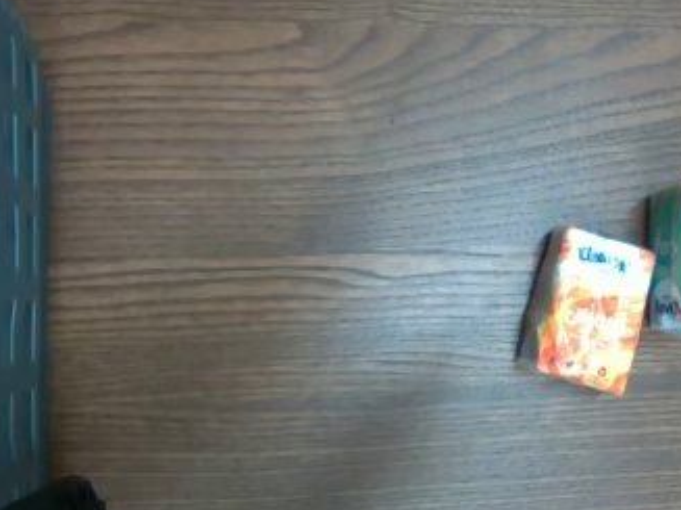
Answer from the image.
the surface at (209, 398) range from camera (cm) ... 34.8
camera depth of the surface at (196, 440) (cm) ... 34.6
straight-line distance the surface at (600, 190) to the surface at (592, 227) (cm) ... 2.1
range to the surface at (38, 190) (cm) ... 34.0
